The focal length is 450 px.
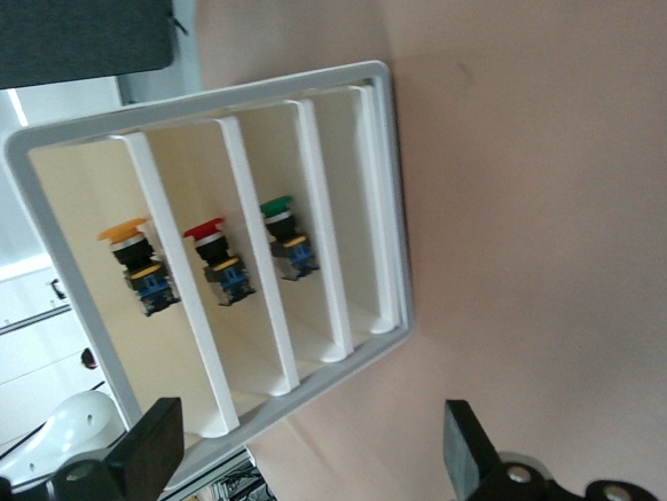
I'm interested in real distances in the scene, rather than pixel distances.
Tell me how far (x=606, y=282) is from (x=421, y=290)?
19.0cm

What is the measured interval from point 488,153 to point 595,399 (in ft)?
0.67

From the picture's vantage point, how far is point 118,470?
0.11 m

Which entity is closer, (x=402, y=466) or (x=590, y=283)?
(x=590, y=283)

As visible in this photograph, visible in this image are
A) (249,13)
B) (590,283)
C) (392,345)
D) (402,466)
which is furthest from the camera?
(402,466)

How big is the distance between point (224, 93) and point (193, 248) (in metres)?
0.16

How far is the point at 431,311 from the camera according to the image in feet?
1.49

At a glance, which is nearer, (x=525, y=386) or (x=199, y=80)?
(x=525, y=386)

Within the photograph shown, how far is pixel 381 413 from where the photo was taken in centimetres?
61.8

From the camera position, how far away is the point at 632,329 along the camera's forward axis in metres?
0.29

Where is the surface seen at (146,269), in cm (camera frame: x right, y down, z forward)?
(-15.3, 1.6, 36.4)

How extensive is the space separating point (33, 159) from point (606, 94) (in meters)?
0.33

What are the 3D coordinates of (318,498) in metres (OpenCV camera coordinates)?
(-0.035, 0.562, 0.997)

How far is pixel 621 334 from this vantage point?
0.30m

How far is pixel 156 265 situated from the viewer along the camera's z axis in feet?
1.20

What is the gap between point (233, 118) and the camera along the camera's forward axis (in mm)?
318

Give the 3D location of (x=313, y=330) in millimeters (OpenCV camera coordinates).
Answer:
(-22, 87, 481)

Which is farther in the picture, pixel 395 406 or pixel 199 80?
pixel 199 80

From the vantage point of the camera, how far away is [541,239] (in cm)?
32.5

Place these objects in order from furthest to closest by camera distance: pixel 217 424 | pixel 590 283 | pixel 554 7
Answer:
pixel 217 424
pixel 590 283
pixel 554 7

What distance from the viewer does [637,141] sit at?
252 millimetres

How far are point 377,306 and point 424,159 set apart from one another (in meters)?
0.17

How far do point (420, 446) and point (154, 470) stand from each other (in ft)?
1.65
